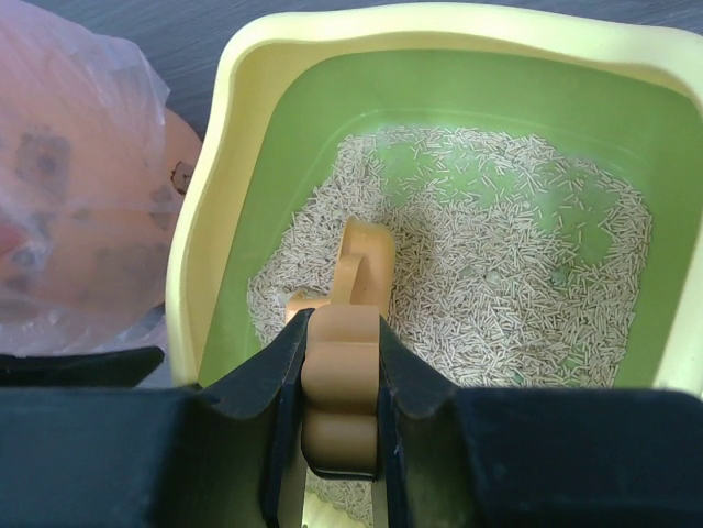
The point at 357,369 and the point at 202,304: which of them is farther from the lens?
the point at 202,304
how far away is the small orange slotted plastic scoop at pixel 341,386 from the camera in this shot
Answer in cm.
9.9 cm
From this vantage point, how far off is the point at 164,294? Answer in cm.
33.3 cm
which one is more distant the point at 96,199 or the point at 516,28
the point at 96,199
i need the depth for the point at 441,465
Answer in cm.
4.6 cm
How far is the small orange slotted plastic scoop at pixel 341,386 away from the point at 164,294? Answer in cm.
27.3 cm
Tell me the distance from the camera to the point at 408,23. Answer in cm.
17.8 cm
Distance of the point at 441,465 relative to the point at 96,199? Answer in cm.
28.7 cm
